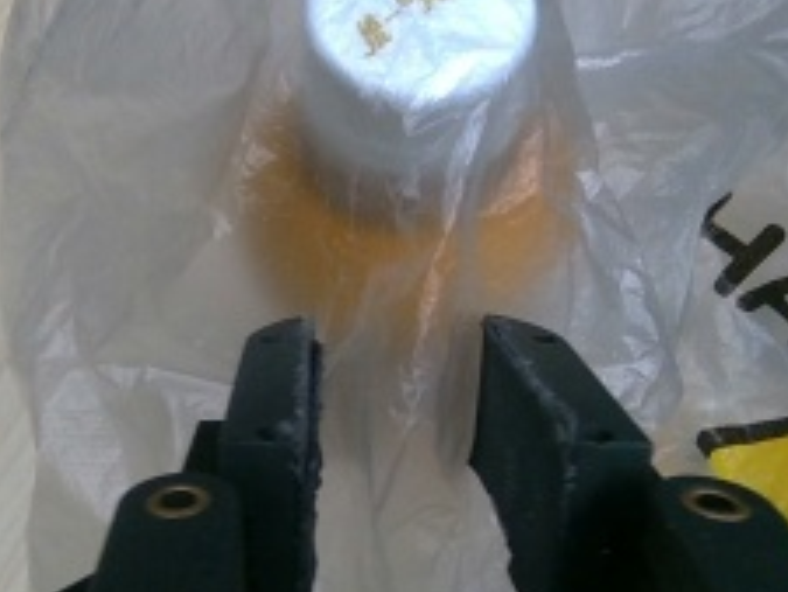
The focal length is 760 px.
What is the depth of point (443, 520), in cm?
11.7
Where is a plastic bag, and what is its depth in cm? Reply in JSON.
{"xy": [509, 176], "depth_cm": 11.6}
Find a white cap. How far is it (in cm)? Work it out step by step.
Pixel: (422, 22)
Edges: (311, 61), (528, 69)
Size in the image = sqrt((528 - 311)^2 + (69 - 61)^2) = 217 px
Physical size ≈ 2.7 cm
Distance from the camera = focal length * physical size / size in the image = 760 * 2.7 / 217 = 9.5 cm
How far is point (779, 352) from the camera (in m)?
0.208
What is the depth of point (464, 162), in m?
0.104
